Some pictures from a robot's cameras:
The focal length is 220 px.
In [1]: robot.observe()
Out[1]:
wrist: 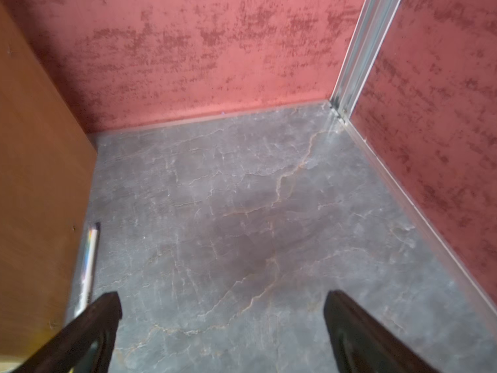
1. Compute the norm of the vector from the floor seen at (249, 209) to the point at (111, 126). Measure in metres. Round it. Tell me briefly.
About 0.32 m, straight-line.
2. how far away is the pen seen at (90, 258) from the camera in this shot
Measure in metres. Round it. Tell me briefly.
The camera is 0.23 m from the pen seen at (90, 258).
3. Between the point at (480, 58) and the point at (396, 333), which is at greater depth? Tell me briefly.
The point at (480, 58) is farther.
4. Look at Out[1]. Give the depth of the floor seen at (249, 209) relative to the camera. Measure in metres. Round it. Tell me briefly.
The depth is 0.29 m.
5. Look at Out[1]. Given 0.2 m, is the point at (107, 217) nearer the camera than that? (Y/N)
N
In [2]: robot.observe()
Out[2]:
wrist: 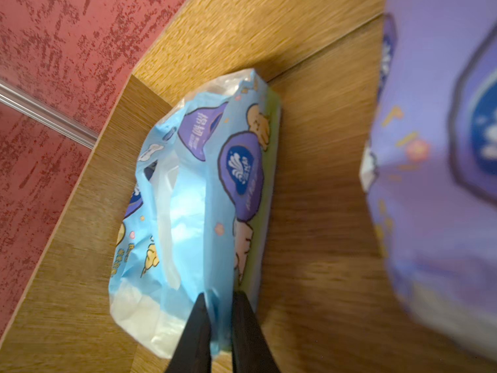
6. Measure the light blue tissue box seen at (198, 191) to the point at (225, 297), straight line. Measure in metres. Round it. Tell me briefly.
Close to 0.04 m.
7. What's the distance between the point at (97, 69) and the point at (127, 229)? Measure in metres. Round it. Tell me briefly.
Somewhere around 0.33 m.
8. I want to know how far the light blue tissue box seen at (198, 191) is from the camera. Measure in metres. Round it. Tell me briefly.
Estimated at 0.10 m.
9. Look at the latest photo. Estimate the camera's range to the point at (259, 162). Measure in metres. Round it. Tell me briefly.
I'd say 0.12 m.
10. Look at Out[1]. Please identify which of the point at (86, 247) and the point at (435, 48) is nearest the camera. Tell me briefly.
I'd say the point at (86, 247).
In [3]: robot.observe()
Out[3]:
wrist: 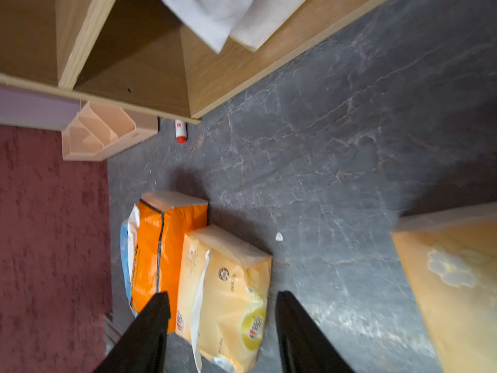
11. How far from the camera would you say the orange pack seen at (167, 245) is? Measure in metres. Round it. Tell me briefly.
Estimated at 0.26 m.
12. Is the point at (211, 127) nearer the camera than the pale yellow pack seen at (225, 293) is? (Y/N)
N
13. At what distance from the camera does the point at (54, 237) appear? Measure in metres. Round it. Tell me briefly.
It's roughly 0.50 m from the lens.
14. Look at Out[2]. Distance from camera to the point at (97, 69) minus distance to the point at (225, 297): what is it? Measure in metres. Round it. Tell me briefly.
Estimated 0.24 m.
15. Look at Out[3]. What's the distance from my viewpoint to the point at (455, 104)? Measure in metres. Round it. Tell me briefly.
Looks like 0.16 m.
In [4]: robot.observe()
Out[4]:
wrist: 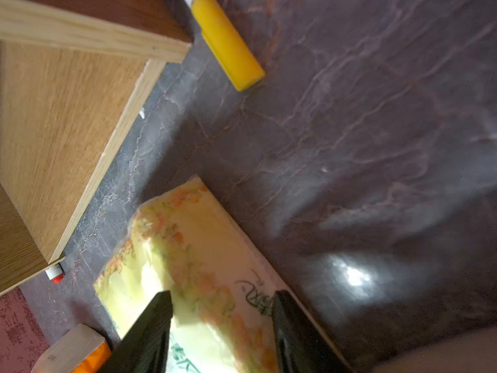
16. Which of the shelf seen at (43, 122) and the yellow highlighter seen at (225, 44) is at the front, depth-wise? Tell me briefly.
The yellow highlighter.
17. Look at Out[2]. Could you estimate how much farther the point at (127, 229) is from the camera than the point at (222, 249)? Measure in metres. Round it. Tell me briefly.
Close to 0.05 m.
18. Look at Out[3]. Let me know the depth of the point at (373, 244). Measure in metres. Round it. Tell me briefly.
Its depth is about 0.19 m.
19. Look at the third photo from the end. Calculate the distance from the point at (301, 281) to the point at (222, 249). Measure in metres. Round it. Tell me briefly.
Best guess: 0.04 m.
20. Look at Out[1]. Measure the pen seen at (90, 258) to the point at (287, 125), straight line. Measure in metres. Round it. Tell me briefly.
That's roughly 0.34 m.
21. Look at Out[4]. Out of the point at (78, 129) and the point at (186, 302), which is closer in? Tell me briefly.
The nearer one is the point at (186, 302).
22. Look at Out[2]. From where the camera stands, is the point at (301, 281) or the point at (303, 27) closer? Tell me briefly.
That's the point at (301, 281).
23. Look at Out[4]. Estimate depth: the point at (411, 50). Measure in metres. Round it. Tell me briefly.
About 0.08 m from the camera.
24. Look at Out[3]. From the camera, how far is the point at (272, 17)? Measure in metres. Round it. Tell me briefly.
Its depth is about 0.20 m.
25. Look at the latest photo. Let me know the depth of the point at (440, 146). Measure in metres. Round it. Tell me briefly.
Its depth is about 0.08 m.
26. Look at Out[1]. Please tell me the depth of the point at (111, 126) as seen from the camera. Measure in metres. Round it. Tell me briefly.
Its depth is about 0.39 m.
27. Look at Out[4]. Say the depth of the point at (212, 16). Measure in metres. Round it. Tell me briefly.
Looks like 0.09 m.
